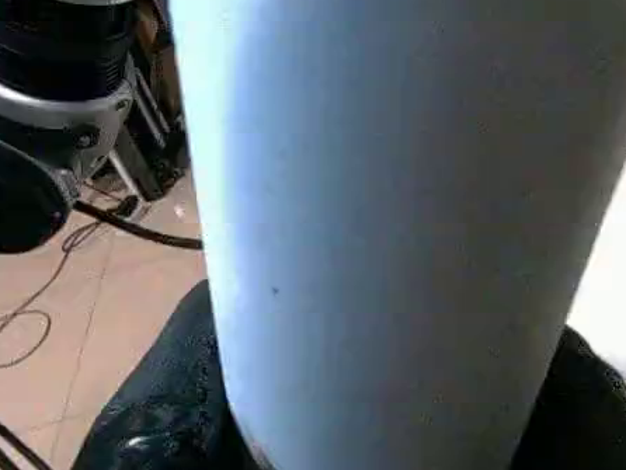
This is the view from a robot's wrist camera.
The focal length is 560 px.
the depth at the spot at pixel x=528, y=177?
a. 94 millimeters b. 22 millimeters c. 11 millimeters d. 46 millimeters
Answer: d
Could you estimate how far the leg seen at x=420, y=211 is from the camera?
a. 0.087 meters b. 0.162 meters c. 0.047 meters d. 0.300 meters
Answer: c
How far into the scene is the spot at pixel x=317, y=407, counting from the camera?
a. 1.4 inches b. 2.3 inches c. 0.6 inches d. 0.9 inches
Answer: b
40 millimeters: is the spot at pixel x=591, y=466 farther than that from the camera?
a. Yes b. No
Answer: a
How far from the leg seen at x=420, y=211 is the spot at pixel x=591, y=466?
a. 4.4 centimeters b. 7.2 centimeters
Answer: a
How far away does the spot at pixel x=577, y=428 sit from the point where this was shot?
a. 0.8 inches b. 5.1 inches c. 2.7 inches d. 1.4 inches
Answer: c
